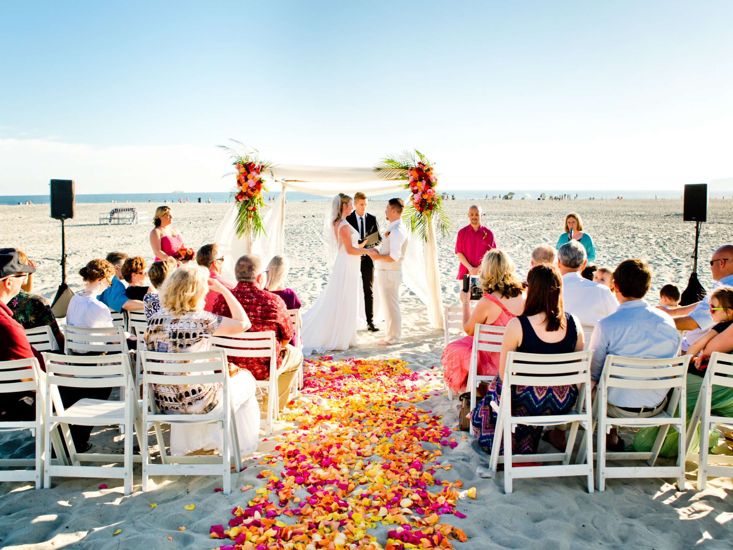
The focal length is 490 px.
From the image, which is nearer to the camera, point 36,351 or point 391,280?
point 36,351

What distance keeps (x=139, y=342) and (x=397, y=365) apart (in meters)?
3.07

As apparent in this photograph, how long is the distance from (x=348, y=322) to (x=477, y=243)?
2349 mm

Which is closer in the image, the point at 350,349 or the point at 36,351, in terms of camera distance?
the point at 36,351

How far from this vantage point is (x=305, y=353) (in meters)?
6.88

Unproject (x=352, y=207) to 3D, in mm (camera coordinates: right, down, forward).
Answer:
(-200, -996, 7257)

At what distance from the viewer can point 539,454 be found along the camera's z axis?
12.3ft

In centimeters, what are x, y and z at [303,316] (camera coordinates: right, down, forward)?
(-96, 63, 752)

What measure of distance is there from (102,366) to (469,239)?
18.2 ft

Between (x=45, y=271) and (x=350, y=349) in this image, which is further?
(x=45, y=271)

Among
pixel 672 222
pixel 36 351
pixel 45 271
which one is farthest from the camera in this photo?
pixel 672 222

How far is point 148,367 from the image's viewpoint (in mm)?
3395

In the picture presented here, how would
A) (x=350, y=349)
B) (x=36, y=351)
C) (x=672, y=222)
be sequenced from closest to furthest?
(x=36, y=351) → (x=350, y=349) → (x=672, y=222)

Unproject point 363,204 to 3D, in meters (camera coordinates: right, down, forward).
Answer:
(-0.04, -1.05, 7.35)

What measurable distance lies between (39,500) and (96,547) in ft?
2.63

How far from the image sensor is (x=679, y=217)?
30.4 m

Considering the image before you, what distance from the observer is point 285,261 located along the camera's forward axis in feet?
17.2

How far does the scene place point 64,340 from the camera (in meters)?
4.41

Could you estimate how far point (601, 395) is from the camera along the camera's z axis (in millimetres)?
3372

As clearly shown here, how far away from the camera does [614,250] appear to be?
16.8 m

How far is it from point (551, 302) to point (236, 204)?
5336 mm

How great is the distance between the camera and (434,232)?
7.91 meters

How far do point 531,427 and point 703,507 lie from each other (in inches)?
45.2
